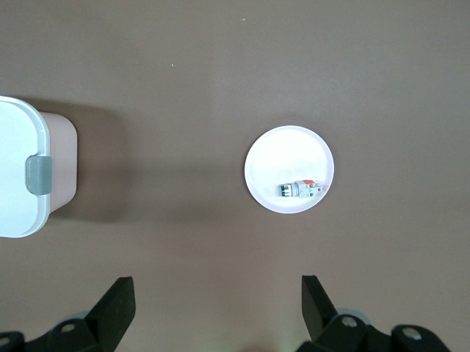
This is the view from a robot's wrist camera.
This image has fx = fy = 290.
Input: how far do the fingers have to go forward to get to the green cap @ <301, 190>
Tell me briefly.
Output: 411 mm along the approach axis.
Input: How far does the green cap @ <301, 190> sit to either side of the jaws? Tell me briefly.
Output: For the green cap @ <301, 190>: 146 mm right.
